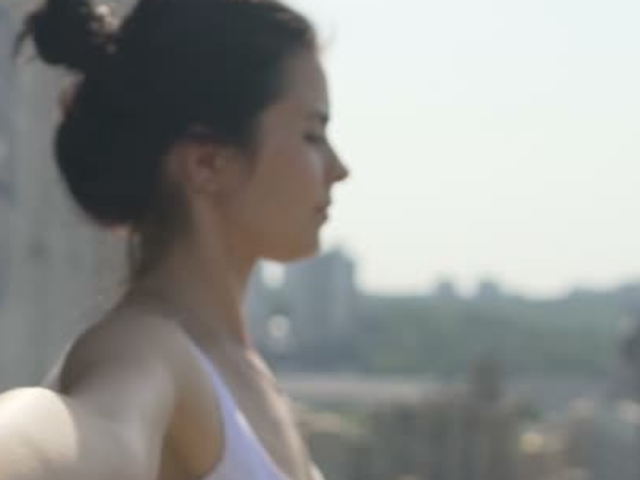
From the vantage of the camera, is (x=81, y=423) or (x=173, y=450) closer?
(x=81, y=423)

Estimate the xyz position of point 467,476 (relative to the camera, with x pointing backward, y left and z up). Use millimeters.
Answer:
(-35987, -2743, -4381)

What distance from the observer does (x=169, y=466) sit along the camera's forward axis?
4.40 feet

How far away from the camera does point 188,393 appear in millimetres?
1329

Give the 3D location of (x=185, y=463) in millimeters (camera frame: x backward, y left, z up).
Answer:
(-1342, 93, -154)

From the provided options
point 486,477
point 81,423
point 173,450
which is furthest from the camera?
point 486,477

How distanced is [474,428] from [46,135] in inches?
1279

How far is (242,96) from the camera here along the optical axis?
4.97 ft

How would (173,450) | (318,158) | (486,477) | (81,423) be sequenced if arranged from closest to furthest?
1. (81,423)
2. (173,450)
3. (318,158)
4. (486,477)

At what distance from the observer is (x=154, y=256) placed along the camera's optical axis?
160 cm

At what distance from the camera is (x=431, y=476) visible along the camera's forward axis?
3622 centimetres

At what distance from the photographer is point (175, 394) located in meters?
1.30

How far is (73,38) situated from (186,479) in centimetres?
38

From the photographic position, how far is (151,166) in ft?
5.04

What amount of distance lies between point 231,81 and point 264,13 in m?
0.07

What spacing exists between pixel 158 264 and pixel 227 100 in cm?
16

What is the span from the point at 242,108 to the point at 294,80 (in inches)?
2.6

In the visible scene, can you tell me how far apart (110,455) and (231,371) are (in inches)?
20.2

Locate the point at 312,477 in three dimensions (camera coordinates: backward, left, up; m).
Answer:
(-1.57, 0.01, -0.19)

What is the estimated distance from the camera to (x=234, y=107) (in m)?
1.52

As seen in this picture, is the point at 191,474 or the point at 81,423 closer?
the point at 81,423

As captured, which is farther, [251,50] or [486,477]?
[486,477]

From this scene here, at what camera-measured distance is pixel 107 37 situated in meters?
1.53
